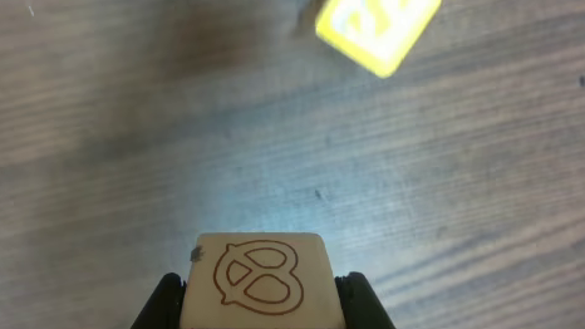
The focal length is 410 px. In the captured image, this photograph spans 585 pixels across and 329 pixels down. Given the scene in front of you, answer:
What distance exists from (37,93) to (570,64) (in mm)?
215

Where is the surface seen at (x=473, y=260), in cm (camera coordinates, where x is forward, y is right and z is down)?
(20.9, 8.8, 4.7)

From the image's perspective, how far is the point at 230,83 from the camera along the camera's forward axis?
0.160 metres

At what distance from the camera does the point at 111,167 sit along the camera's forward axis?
167 millimetres

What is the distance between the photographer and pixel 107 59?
15.0cm

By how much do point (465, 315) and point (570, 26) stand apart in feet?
0.478

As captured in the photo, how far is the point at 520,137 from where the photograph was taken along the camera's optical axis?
185mm

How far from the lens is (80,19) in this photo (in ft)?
0.468

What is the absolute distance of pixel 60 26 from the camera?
0.468 feet

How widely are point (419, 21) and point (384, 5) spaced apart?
0.042ft

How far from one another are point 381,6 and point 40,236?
170mm

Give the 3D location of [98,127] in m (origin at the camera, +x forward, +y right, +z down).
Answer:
(0.159, -0.079, -0.015)

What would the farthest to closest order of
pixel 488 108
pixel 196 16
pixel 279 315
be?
pixel 488 108 → pixel 196 16 → pixel 279 315

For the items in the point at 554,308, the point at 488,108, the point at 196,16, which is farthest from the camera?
the point at 554,308

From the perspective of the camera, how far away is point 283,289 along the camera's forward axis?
0.254ft

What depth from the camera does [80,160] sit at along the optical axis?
0.164 metres

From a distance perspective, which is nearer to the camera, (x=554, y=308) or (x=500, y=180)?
(x=500, y=180)

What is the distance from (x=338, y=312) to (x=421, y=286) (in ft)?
0.500

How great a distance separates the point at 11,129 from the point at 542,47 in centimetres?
21.7

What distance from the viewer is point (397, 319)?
219 millimetres

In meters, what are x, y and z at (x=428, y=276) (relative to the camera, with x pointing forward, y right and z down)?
(0.210, 0.067, 0.056)

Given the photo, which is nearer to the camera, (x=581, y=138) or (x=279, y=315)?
(x=279, y=315)

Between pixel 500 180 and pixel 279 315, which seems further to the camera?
pixel 500 180
